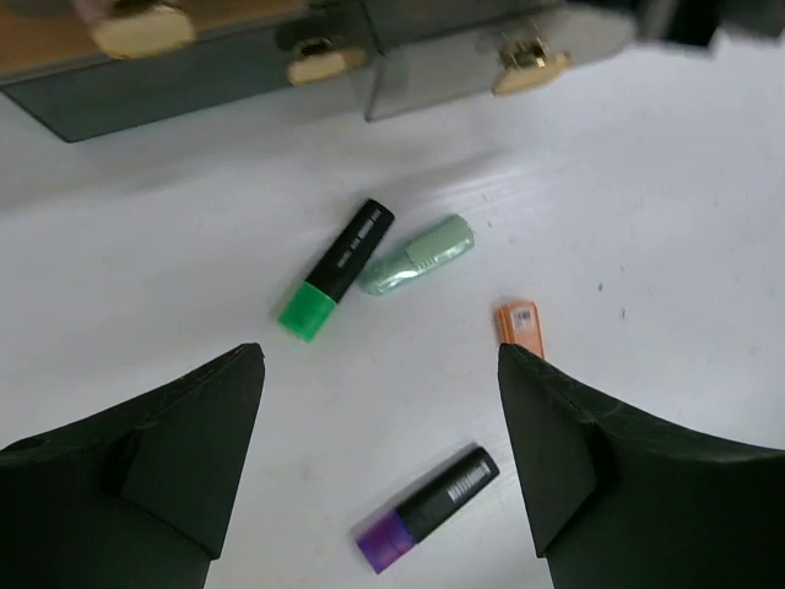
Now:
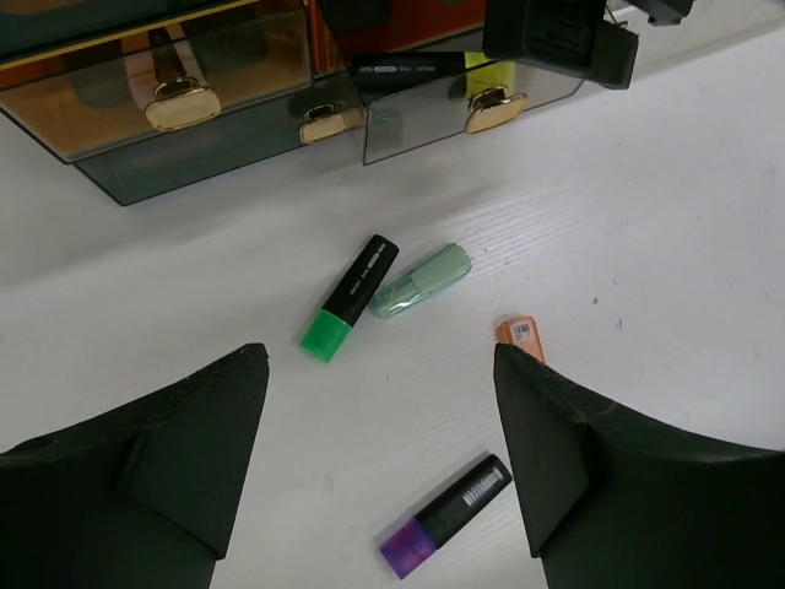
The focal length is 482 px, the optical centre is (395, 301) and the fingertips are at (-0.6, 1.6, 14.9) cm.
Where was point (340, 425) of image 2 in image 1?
[320, 410]
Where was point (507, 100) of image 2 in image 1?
[546, 59]
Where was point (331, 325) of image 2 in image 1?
[315, 300]
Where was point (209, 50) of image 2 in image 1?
out of view
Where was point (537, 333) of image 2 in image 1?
[538, 320]
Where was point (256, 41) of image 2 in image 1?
out of view
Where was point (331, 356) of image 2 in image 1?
[313, 334]
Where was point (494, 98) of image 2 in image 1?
[531, 55]
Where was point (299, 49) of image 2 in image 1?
out of view
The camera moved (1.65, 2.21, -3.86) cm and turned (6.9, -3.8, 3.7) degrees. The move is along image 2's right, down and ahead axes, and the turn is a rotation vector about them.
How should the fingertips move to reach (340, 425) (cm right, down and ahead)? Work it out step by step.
In image 1: (320, 410)
Lens distortion: small
Corrected for the turn = (320, 410) rotated by (-6.9, 3.8, -3.7) degrees = (360, 476)
Parallax in y = 476 - 425 = 51 px
Pixels from centre = 476 - 301 = 175 px
Depth = (focal length × move down - pixels from centre × move ahead) / parallax = (482 × 2.21 - 175 × (-3.86)) / 51 = (1065.22 - (-675.5)) / 51 = 1740.72 / 51 = 34.1 cm
Right of the camera = (x - centre x) × depth / focal length = (340 - 395) × 34.1 / 482 = -3.9 cm
Down from the camera = (y - centre y) × depth / focal length = (425 - 301) × 34.1 / 482 = 8.8 cm
From the fingertips = (right, down, depth) - fingertips = (-3.9, 8.8, 34.1) - (-0.6, 1.6, 14.9) = (-3.3, 7.2, 19.2) cm
If I closed now, would that point be between the fingertips? no
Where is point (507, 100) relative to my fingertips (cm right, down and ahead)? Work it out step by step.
In image 1: (546, 59)
Lens distortion: small
Corrected for the turn = (546, 59) rotated by (-6.9, 3.8, -3.7) degrees = (559, 114)
Parallax in x = 559 - 507 = 52 px
Pixels from centre = 559 - 395 = 164 px
Depth = (focal length × move right - pixels from centre × move ahead) / parallax = (482 × 1.65 - 164 × (-3.86)) / 52 = (795.3 - (-633.04)) / 52 = 1428.34 / 52 = 27.5 cm
Right of the camera = (x - centre x) × depth / focal length = (507 - 395) × 27.5 / 482 = 6.4 cm
Down from the camera = (y - centre y) × depth / focal length = (100 - 301) × 27.5 / 482 = -11.5 cm
From the fingertips = (right, down, depth) - fingertips = (6.4, -11.5, 27.5) - (-0.6, 1.6, 14.9) = (7.0, -13.1, 12.6) cm
If I closed now, would that point be between the fingertips? no
